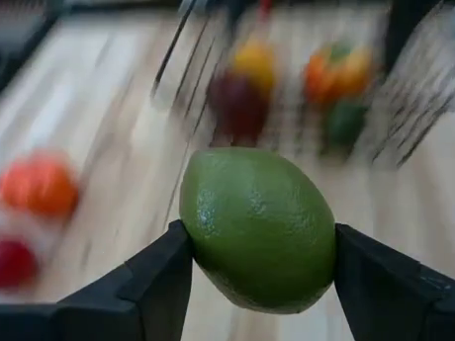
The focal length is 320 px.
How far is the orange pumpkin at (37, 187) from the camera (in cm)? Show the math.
Actual size ≈ 7.1 cm
Edges: (31, 213), (46, 153)
Size in pixels = sqrt((46 - 31)^2 + (213 - 153)^2) = 62 px
Distance = focal length * actual size / size in pixels = 320 * 7.1 / 62 = 36.6 cm
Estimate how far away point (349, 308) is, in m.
0.090
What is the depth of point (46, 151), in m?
0.452
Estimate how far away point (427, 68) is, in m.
0.438
